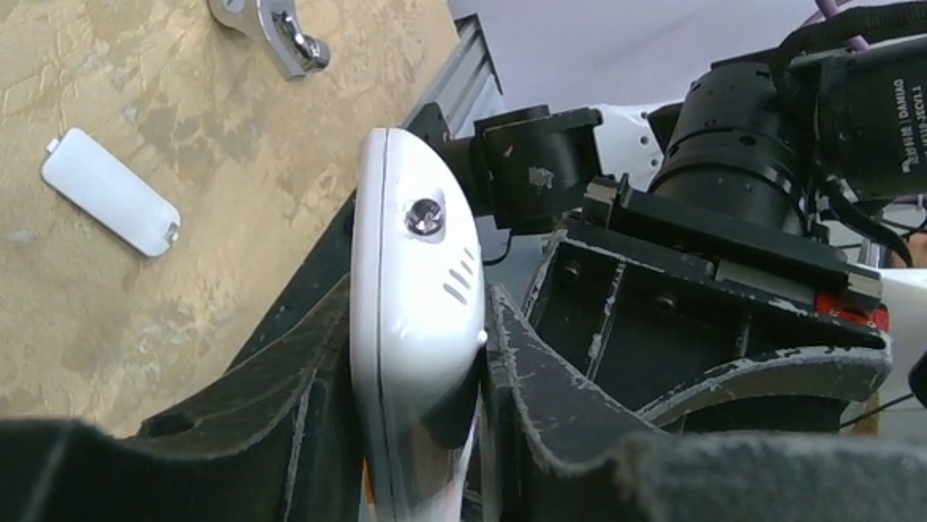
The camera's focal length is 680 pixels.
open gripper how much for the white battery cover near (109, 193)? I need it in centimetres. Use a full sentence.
Side to side, the width of the white battery cover near (109, 193) is about 2.5 cm.

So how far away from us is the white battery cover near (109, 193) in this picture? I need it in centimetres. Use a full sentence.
From where the picture was taken, the white battery cover near (109, 193) is about 27.6 cm away.

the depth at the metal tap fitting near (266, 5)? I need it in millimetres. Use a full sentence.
Along the camera's viewing axis, the metal tap fitting near (266, 5) is 360 mm out.

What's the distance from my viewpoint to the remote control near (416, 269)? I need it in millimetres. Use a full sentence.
Measured from the camera, the remote control near (416, 269) is 94 mm away.

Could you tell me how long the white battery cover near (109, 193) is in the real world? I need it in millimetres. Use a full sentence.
The estimated length of the white battery cover near (109, 193) is 62 mm.

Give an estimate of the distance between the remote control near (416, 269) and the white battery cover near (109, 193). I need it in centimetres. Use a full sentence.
Taking depth into account, the remote control near (416, 269) and the white battery cover near (109, 193) are 22.8 cm apart.

